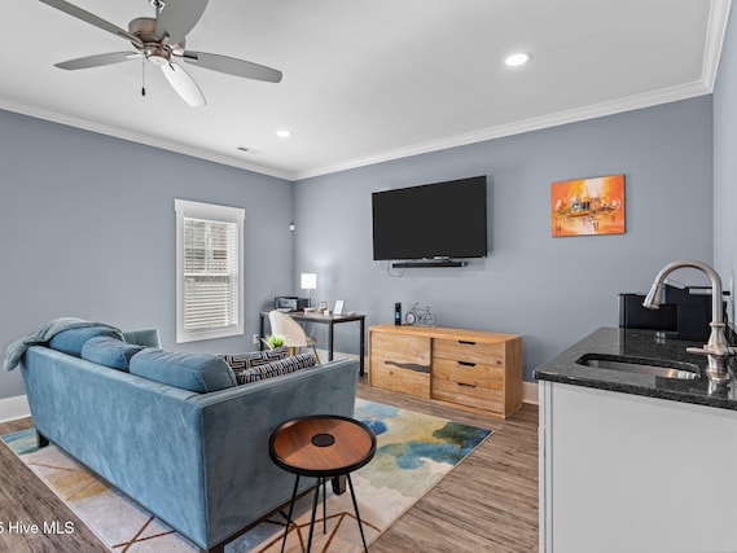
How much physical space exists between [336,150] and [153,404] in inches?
143

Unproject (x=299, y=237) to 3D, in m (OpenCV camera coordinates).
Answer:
(-0.97, -0.55, 5.80)

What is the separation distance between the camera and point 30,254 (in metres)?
3.54

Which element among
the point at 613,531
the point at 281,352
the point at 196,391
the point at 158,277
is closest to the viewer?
the point at 613,531

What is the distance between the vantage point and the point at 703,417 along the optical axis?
104 cm

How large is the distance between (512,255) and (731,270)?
5.89 ft

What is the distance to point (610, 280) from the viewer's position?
3.40 meters

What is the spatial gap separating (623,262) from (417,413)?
211 cm

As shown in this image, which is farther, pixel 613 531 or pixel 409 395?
pixel 409 395

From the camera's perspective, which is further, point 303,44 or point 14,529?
point 303,44

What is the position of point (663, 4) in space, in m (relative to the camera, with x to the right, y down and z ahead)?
(1.56, -1.44, 2.16)

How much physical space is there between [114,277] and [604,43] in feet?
14.7

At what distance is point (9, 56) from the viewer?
105 inches

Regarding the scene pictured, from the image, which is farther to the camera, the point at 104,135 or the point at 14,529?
the point at 104,135

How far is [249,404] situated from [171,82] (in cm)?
193

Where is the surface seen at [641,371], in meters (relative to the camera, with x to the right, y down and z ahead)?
(1.10, 0.38, 1.64)

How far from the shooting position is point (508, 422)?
3.33m

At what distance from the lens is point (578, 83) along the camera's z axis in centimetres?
305

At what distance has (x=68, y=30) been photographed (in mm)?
2391

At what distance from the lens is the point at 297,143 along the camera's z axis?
14.5 ft

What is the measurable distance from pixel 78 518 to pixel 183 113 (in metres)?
3.09

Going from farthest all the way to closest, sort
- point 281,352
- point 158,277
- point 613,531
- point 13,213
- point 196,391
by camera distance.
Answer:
1. point 158,277
2. point 13,213
3. point 281,352
4. point 196,391
5. point 613,531

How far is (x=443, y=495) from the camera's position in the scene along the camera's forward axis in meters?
2.25
